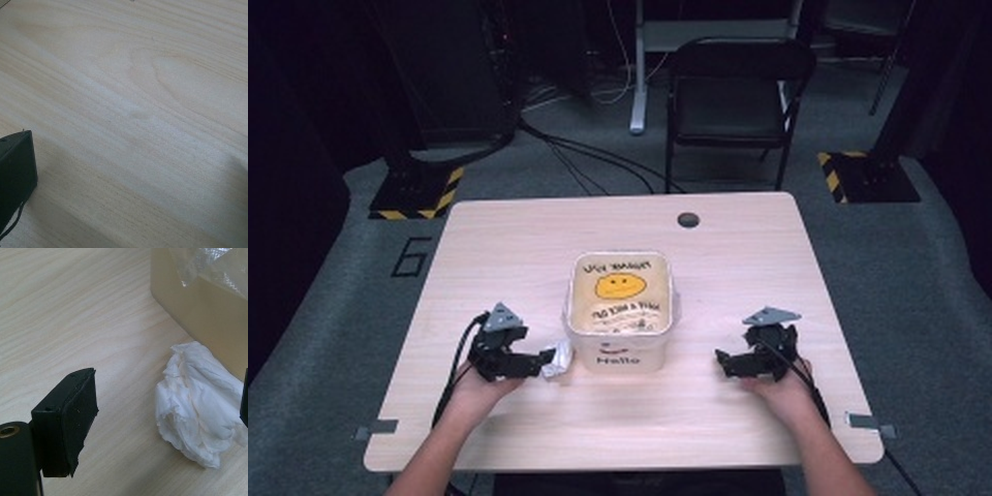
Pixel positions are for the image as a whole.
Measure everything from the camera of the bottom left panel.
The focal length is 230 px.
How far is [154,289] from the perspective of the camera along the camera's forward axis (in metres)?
0.194

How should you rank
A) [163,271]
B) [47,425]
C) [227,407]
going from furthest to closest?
[163,271], [227,407], [47,425]

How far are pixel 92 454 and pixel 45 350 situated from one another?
3.41 inches

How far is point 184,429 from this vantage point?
0.116 meters

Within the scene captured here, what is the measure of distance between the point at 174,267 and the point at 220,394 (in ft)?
0.313

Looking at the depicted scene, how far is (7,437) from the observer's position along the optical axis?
65 millimetres

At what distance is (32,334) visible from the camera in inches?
7.38

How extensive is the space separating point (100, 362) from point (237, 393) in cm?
9.9

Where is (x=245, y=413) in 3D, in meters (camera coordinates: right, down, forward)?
(0.050, 0.017, 0.087)

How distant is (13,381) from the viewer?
0.168m

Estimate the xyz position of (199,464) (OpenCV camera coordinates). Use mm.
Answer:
(46, 57, 133)

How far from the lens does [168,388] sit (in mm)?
130

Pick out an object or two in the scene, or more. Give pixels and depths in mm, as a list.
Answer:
- tissue (197, 408): 119 mm
- bin (242, 326): 122 mm

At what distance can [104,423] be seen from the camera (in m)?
0.149

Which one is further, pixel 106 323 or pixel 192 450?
pixel 106 323

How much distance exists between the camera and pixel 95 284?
0.212 metres

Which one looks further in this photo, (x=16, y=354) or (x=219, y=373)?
(x=16, y=354)
